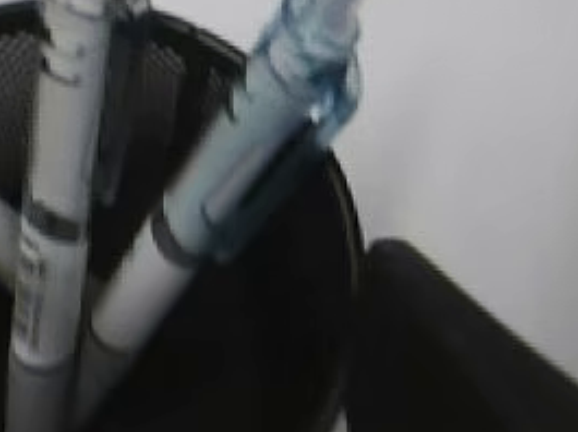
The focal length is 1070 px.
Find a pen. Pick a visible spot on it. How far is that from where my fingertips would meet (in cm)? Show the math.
Where the fingertips would meet: pixel (123, 328), depth ~ 12.1 cm
Pen: pixel (295, 94), depth ~ 13.4 cm
Forward = object depth - fingertip depth = 13.4 - 12.1 = 1.3 cm
Right of the fingertips ~ 2.2 cm
Down from the fingertips ~ -2.7 cm
Distance = sqrt(forward**2 + right**2 + down**2) = sqrt(1.3**2 + 2.2**2 + (-2.7)**2) = 3.7 cm
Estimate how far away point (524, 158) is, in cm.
24.6
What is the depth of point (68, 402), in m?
0.199
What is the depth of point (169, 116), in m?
0.170
